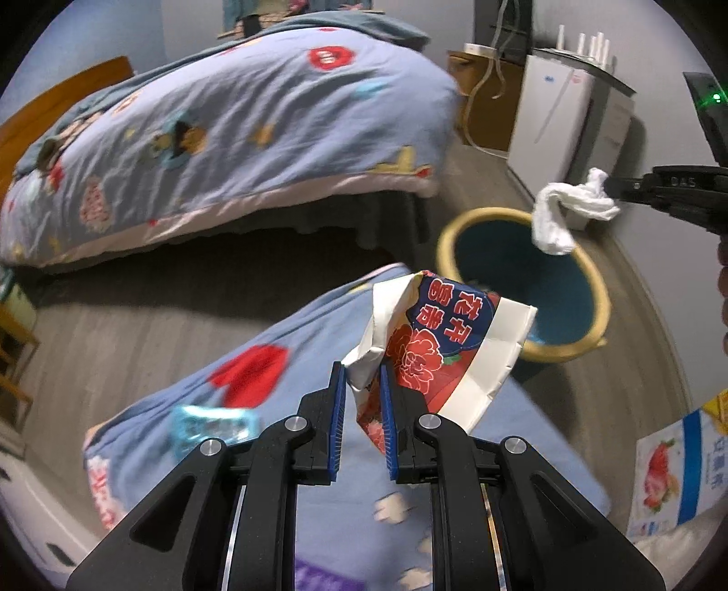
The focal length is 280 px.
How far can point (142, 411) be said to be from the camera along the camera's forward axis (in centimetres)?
22.6

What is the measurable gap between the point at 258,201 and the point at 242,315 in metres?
0.296

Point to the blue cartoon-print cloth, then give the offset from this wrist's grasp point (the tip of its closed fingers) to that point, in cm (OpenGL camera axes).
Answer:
[282, 341], offset (-8.7, -0.9, -15.8)

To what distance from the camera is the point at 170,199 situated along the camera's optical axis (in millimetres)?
436

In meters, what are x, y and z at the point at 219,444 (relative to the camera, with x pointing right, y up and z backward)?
(-0.040, -0.040, -0.063)

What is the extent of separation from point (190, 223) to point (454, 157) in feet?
3.592

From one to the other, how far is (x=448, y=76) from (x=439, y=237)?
47.2 cm

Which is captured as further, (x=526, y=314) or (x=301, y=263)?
(x=301, y=263)

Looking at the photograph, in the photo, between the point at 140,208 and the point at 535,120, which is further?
the point at 535,120

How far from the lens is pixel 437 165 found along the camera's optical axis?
0.317m

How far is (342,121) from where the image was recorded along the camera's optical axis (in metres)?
0.322

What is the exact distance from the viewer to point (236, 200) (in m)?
0.414

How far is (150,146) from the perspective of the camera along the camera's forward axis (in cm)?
37.4

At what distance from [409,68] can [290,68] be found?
18.7 centimetres

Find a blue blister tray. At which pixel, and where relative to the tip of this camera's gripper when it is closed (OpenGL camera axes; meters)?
(214, 425), offset (-0.144, -0.086, -0.092)

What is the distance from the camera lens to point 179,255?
72.5 centimetres

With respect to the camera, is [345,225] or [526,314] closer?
[526,314]

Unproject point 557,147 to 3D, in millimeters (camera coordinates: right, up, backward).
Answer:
(602, 479, -620)

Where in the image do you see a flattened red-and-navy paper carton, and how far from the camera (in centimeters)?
(437, 346), 12.2 centimeters

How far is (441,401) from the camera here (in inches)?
4.47
